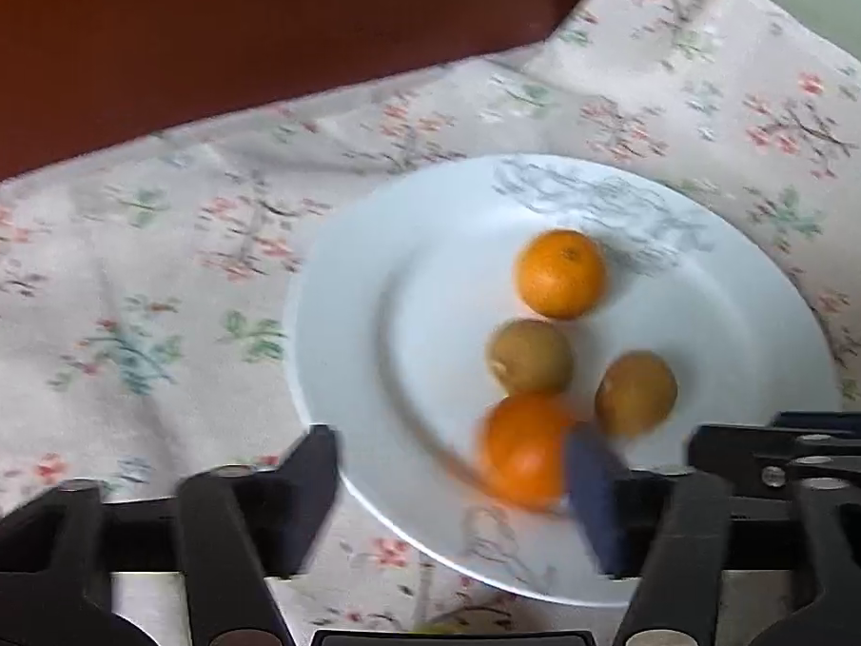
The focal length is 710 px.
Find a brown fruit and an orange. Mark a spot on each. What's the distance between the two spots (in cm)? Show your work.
Brown fruit: pixel (635, 395), depth ~ 23.1 cm
Orange: pixel (561, 270), depth ~ 25.3 cm
Difference across the image ~ 4.7 cm
Depth difference = 25.3 - 23.1 = 2.2 cm
Distance = sqrt(difference across the image**2 + depth difference**2) = sqrt(4.7**2 + 2.2**2) = 5.2 cm
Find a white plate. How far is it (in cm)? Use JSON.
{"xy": [403, 287], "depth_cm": 26.8}
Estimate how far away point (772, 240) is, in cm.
32.1
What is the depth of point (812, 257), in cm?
31.6
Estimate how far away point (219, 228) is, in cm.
28.2
